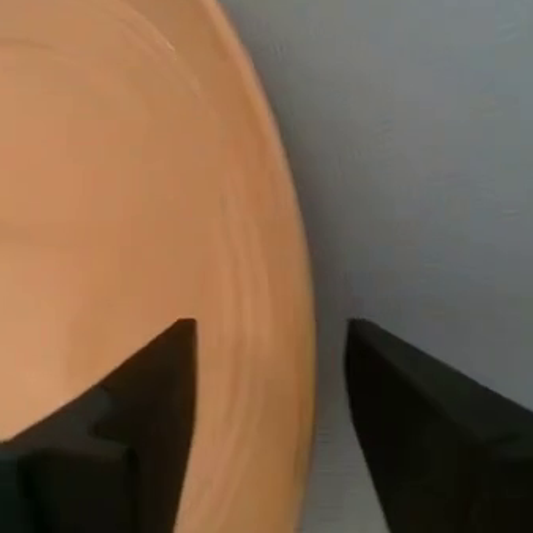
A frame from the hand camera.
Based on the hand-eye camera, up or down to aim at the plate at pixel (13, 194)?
Up.
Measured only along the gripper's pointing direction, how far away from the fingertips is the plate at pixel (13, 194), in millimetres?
65 mm.
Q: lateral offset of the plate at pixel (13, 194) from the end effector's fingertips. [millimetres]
78 mm to the left.
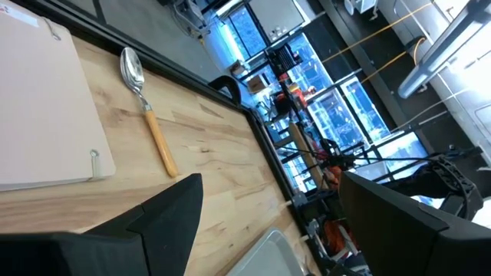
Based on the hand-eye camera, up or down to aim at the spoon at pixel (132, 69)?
Up.
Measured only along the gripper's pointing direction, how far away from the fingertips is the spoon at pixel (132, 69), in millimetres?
255 mm.
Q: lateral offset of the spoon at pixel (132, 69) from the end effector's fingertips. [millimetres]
170 mm to the left.
